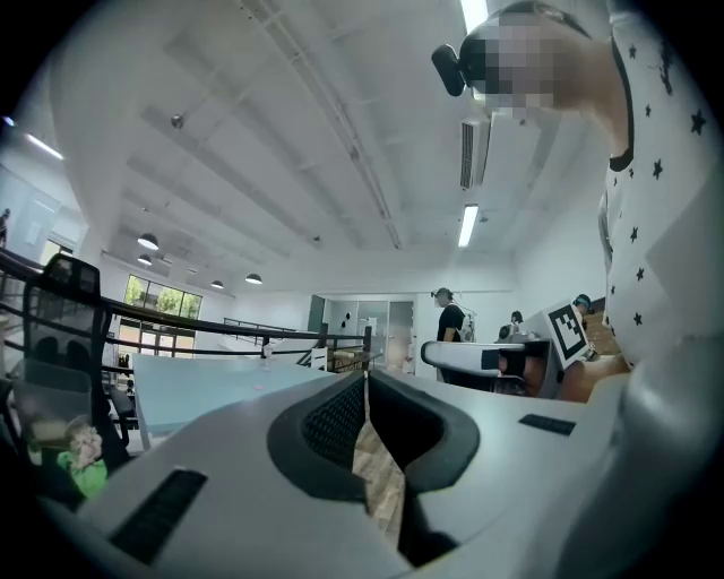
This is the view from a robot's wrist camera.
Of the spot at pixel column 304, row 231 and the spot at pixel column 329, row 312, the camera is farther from the spot at pixel column 329, row 312.
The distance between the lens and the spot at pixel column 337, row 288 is 5.10 m.
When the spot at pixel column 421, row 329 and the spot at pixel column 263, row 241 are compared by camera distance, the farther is the spot at pixel column 263, row 241.
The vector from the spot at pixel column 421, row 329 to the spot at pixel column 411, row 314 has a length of 1.99 m.
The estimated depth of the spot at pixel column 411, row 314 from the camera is 5.93 m.
